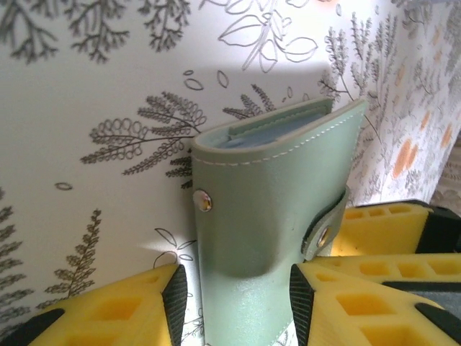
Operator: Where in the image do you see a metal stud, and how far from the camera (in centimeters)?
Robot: (204, 201), 8 cm
